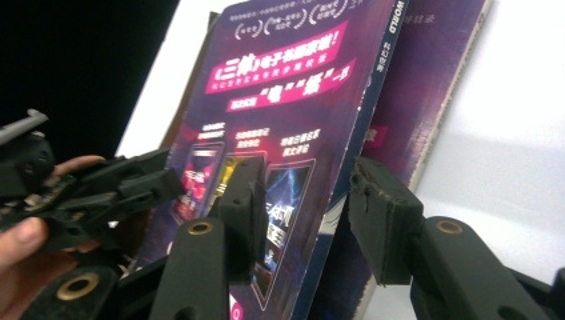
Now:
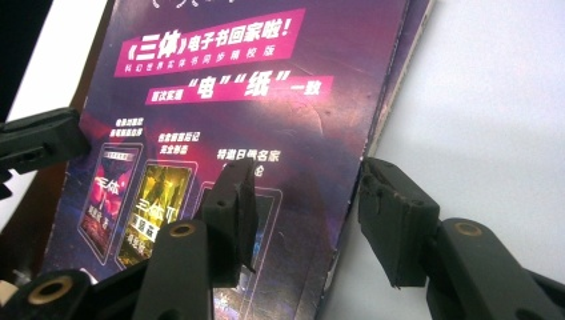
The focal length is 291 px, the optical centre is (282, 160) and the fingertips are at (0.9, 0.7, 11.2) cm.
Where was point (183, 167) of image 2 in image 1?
[255, 156]
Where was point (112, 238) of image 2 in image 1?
[197, 216]
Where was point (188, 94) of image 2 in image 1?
[260, 100]
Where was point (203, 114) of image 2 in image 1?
[271, 114]
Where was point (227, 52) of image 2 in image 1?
[291, 65]
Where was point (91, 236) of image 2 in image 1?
[180, 216]
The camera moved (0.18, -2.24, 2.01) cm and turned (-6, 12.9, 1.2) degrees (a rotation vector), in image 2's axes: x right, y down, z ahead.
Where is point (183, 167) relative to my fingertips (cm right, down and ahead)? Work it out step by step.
In image 1: (255, 156)
Lens distortion: small
With the camera's turn undone = (255, 156) rotated by (6, -12.9, -1.2) degrees = (185, 126)
Parallax in y = 126 - 167 = -41 px
Pixels from centre = 126 - 160 = -34 px
Depth = (focal length * move down - pixels from centre * move ahead) / parallax = (291 * (-2.24) - (-34) * 2.01) / (-41) = (-651.84 - (-68.34)) / (-41) = -583.5 / (-41) = 14.2 cm
Right of the camera = (x - centre x) * depth / focal length = (183 - 282) * 14.2 / 291 = -4.8 cm
Down from the camera = (y - centre y) * depth / focal length = (167 - 160) * 14.2 / 291 = 0.3 cm
From the fingertips = (right, down, depth) - fingertips = (-4.8, 0.3, 14.2) - (0.9, 0.7, 11.2) = (-5.7, -0.4, 3.0) cm
Between the fingers? no
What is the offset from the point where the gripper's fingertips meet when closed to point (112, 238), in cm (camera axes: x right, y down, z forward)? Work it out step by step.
In image 1: (197, 216)
Lens distortion: small
With the camera's turn undone = (197, 216) rotated by (6, -12.9, -1.2) degrees = (123, 191)
Parallax in y = 191 - 238 = -47 px
Pixels from centre = 191 - 160 = 31 px
Depth = (focal length * move down - pixels from centre * move ahead) / parallax = (291 * (-2.24) - 31 * 2.01) / (-47) = (-651.84 - 62.31) / (-47) = -714.15 / (-47) = 15.2 cm
Right of the camera = (x - centre x) * depth / focal length = (112 - 282) * 15.2 / 291 = -8.9 cm
Down from the camera = (y - centre y) * depth / focal length = (238 - 160) * 15.2 / 291 = 4.1 cm
From the fingertips = (right, down, depth) - fingertips = (-8.9, 4.1, 15.2) - (0.9, 0.7, 11.2) = (-9.8, 3.4, 4.0) cm
Between the fingers? no
